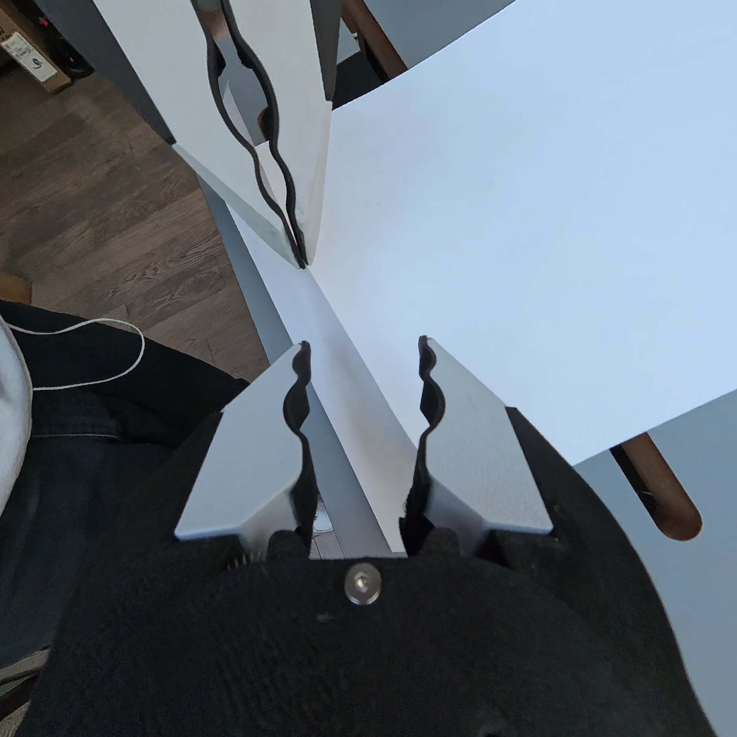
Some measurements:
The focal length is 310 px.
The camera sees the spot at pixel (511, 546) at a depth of 0.06 meters.
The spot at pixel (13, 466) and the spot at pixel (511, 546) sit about 0.36 meters from each other.
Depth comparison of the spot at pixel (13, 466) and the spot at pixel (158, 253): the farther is the spot at pixel (158, 253).
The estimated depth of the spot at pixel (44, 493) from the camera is 0.27 meters.
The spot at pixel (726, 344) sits 0.16 meters from the camera.
